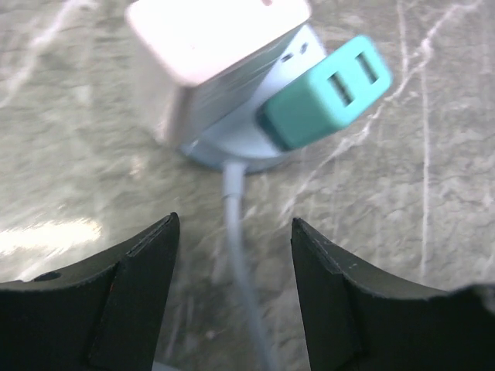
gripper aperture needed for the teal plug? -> 2.4 centimeters
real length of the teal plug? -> 5.6 centimeters
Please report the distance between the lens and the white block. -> 8.4 centimeters
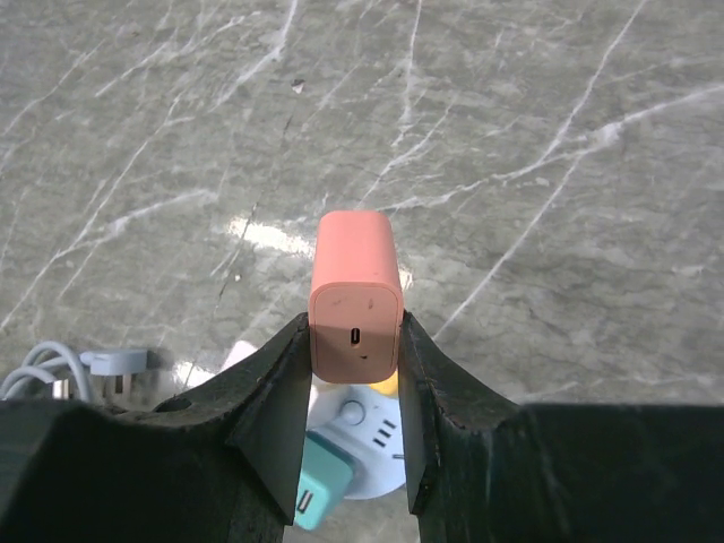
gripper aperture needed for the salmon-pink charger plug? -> 2.6 centimeters
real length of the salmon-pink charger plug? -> 5.9 centimeters
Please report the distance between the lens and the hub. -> 24.9 centimeters
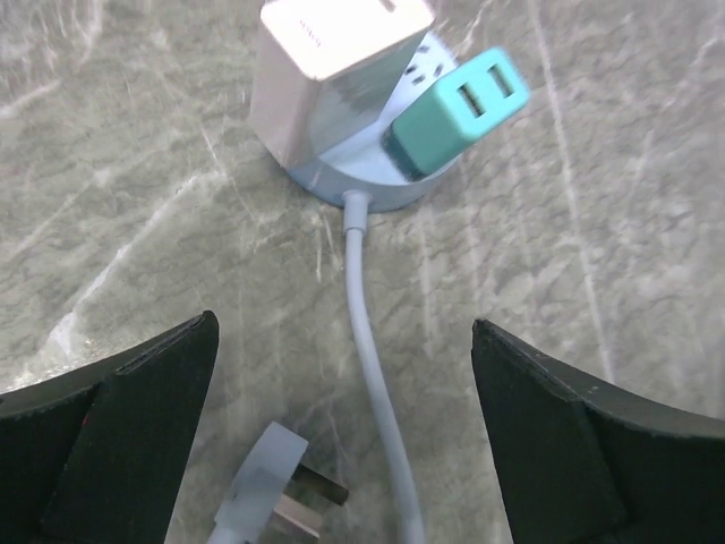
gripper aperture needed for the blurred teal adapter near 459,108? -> 2.5 centimeters
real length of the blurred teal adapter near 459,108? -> 5.3 centimeters
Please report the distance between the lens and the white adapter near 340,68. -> 13.1 centimeters
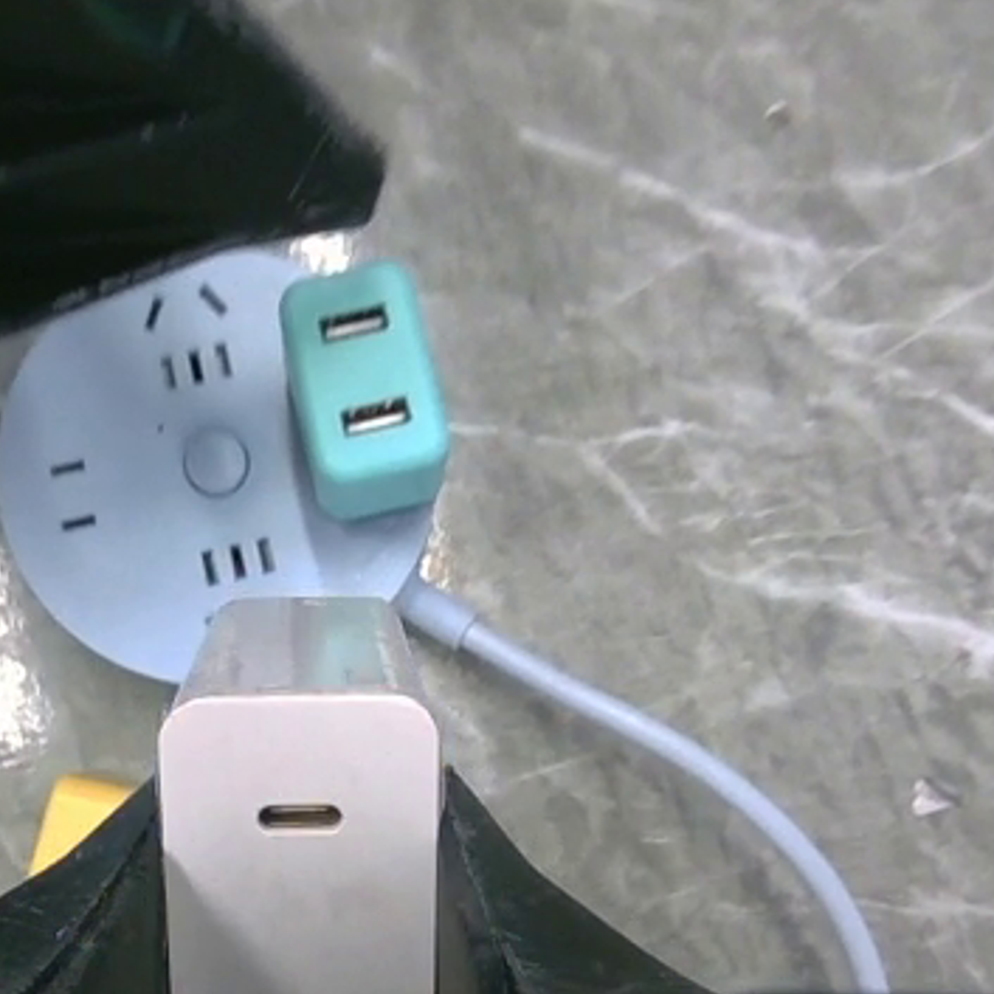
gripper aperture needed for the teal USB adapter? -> 2.7 centimeters
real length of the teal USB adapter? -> 4.8 centimeters
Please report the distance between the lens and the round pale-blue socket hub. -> 24.8 centimeters
